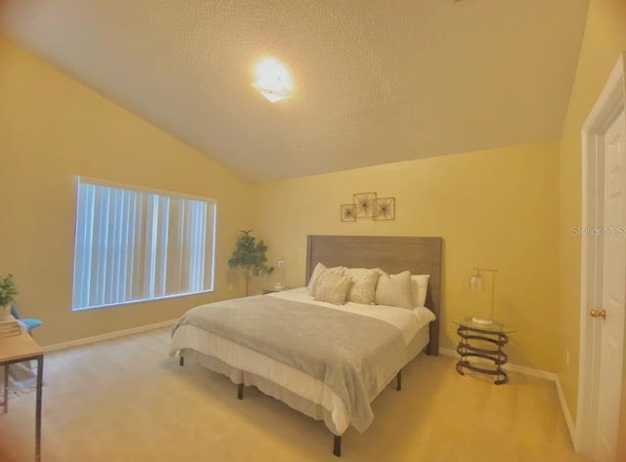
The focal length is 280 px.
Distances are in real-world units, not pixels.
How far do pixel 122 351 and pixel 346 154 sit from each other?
3.62 m

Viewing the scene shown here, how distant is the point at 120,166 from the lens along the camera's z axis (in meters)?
3.68

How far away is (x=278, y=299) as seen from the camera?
3254mm

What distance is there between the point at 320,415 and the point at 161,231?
349cm

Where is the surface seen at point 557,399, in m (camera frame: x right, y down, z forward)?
(2.06, 1.43, 2.37)

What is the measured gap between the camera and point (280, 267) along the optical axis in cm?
505

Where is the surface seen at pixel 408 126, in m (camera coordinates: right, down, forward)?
(1.05, -1.15, 3.08)

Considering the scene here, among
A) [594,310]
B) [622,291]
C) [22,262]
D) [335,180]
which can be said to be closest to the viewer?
[622,291]

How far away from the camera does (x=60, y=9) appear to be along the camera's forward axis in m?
2.46

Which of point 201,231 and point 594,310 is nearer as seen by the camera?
point 594,310

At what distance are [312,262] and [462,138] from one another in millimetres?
2679

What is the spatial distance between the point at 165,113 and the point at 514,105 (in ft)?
12.9

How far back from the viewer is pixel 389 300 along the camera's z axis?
3141 mm

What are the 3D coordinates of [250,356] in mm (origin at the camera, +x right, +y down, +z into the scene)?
(-488, 984, 2205)

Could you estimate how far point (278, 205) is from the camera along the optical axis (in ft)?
16.8

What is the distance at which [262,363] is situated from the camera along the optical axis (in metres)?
2.12

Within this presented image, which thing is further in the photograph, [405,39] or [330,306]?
[330,306]

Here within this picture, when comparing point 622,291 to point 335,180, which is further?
point 335,180

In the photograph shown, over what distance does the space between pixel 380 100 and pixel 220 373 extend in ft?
9.98

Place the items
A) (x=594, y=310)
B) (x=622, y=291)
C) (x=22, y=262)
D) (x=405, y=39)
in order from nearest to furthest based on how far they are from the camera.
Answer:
1. (x=622, y=291)
2. (x=594, y=310)
3. (x=405, y=39)
4. (x=22, y=262)

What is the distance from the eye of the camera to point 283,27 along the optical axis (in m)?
2.22

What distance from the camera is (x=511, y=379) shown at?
2.73 meters

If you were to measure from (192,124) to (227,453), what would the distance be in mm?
3698
